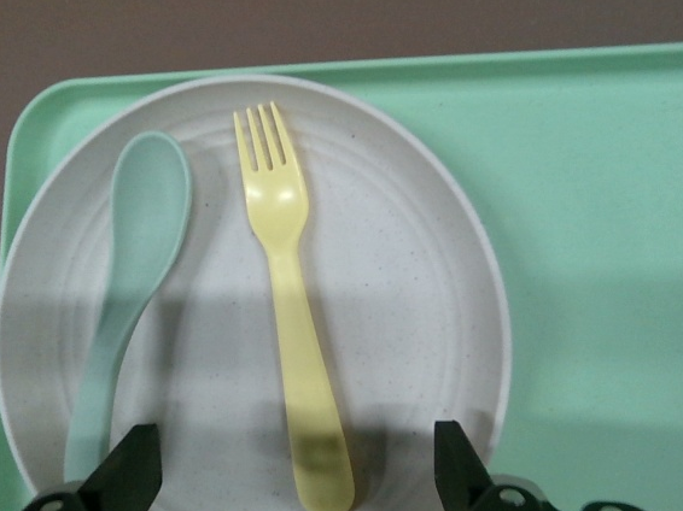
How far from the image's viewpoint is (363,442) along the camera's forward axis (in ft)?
0.579

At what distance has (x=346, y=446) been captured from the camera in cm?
17.7

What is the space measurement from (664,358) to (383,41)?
16.8cm

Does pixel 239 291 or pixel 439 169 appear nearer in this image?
pixel 439 169

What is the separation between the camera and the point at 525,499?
0.337 ft

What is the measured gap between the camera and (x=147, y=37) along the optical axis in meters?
0.220

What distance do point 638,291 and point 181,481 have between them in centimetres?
19.4

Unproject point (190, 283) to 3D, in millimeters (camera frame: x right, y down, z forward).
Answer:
(-63, 12, 193)

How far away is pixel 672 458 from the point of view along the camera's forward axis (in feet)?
0.564

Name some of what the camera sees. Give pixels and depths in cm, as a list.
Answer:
- spoon (134, 270): 17.4 cm
- tray (616, 210): 18.2 cm
- plate (422, 295): 17.8 cm
- fork (289, 317): 17.6 cm

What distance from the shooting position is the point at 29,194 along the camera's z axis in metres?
0.211

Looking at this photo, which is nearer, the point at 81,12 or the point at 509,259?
the point at 509,259

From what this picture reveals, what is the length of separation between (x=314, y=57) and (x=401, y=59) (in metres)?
0.044

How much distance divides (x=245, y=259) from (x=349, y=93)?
8.1cm

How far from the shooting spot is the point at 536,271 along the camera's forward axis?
0.184 m

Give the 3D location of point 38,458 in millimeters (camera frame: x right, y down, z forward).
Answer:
(-111, 75, 166)

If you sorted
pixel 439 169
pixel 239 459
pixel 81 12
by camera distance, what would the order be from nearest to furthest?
pixel 439 169 < pixel 239 459 < pixel 81 12

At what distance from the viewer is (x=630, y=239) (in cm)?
18.0
